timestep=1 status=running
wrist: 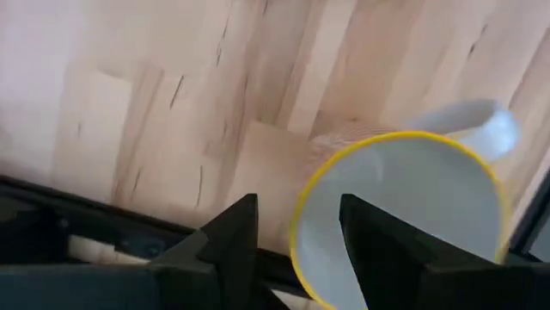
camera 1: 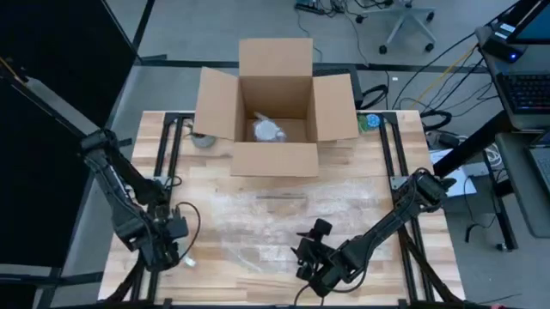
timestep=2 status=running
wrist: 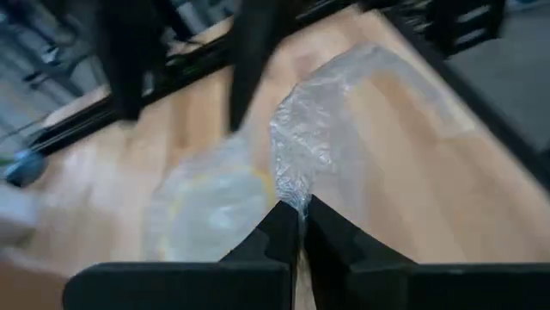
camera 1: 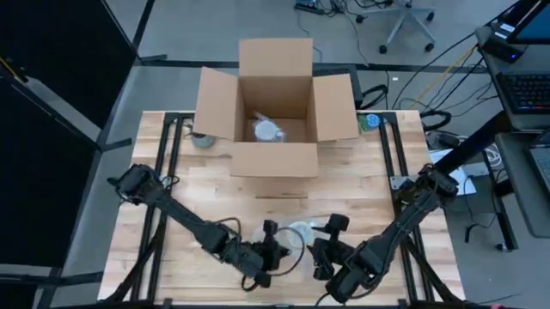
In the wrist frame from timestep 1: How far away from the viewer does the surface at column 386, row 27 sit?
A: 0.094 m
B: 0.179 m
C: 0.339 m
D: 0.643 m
B
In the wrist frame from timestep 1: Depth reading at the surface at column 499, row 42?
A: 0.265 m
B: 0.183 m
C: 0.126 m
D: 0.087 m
B
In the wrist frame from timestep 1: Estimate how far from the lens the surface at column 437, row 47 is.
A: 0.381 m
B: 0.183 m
B
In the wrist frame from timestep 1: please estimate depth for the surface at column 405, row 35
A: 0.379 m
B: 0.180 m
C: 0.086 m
B
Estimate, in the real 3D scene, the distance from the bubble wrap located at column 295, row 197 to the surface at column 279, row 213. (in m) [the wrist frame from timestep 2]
0.017 m.
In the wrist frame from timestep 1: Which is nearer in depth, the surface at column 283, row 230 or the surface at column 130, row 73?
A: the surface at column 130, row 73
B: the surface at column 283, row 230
A
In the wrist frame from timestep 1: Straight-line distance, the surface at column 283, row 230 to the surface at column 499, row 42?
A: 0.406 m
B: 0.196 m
B
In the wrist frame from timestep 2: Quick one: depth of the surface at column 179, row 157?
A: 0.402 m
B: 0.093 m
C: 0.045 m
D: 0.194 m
A
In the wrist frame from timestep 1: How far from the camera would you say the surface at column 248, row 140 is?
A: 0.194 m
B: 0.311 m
A
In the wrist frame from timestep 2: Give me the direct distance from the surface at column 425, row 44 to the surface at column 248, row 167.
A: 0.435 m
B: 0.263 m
B
